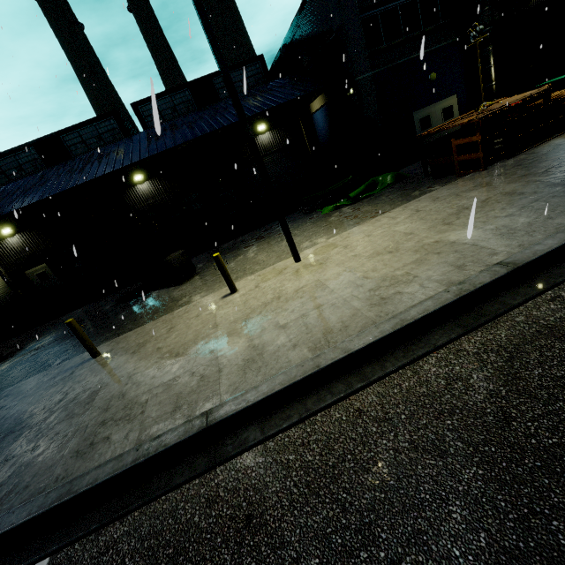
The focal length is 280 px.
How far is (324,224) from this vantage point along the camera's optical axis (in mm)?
11664

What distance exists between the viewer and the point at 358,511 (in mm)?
2510

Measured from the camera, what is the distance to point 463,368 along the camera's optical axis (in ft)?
11.1

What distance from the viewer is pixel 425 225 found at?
23.3ft

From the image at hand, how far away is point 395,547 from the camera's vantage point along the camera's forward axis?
2.21 m

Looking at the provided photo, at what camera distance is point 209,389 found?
4445 mm

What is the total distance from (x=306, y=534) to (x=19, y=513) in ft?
12.5

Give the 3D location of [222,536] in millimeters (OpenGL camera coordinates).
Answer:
(-589, -2471, -2750)

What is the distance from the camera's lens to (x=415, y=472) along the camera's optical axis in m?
2.61

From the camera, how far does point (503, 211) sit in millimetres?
6137

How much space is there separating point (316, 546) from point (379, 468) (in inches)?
33.9

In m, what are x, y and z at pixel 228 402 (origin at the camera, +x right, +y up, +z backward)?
(-0.77, -1.69, -3.99)

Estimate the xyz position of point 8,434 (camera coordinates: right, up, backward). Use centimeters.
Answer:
(-544, -302, -561)

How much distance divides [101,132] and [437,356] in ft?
86.8

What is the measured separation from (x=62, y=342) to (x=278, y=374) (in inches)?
424

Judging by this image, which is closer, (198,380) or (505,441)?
(505,441)

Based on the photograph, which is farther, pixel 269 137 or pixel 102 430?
pixel 269 137

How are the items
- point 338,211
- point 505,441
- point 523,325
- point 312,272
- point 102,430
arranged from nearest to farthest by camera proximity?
point 505,441, point 523,325, point 102,430, point 312,272, point 338,211

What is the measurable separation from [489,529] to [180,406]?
151 inches

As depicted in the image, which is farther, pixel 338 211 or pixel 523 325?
pixel 338 211

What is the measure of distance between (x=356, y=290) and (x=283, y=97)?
49.5ft

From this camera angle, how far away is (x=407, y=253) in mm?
6070

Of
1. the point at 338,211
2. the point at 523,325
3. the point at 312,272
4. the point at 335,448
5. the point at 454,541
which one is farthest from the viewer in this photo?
the point at 338,211
